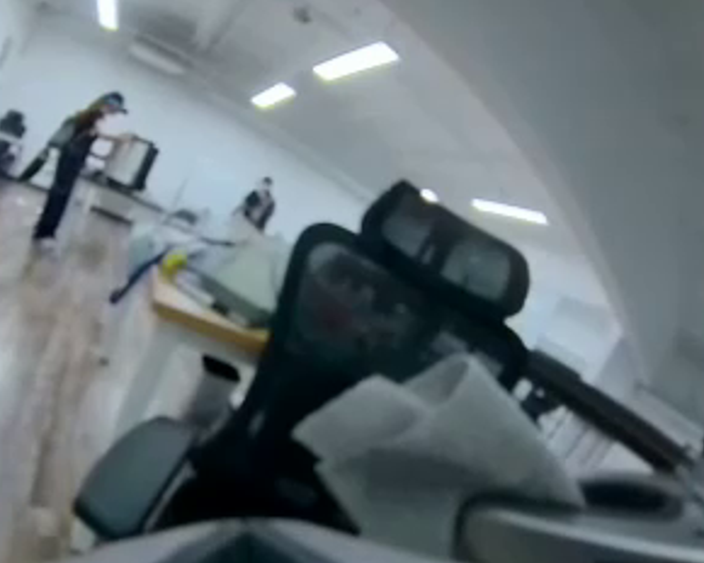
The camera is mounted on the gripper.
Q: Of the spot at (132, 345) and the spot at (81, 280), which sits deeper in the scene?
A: The spot at (81, 280)
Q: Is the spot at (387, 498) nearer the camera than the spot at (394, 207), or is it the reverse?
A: The spot at (387, 498)
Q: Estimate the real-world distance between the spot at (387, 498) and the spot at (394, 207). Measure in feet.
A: 2.0 ft
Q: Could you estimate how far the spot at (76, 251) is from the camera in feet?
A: 9.3 ft
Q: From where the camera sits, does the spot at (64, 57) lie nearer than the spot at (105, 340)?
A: Nope
